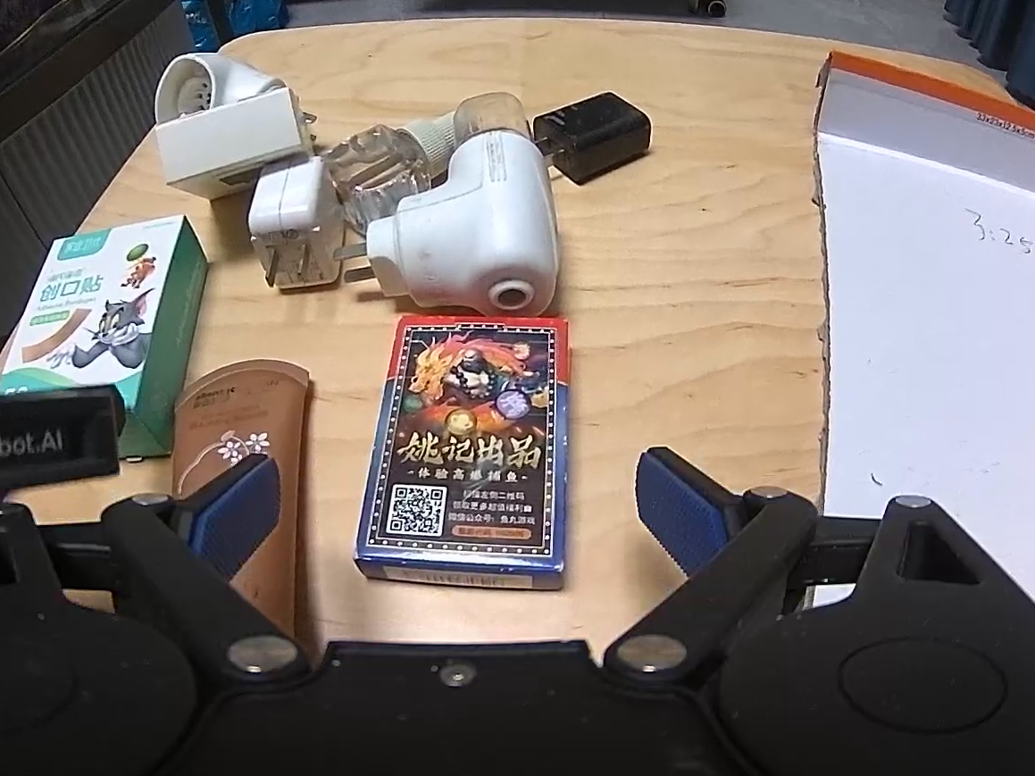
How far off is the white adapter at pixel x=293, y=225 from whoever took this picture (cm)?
24.4 cm
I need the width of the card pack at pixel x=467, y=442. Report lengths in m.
0.058 m
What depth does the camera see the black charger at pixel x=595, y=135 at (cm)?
29.4 cm
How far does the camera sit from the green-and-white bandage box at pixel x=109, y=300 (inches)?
9.2 in
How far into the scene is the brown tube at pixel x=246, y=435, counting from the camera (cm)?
20.4 cm
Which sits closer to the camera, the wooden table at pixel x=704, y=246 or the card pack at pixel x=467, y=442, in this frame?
The card pack
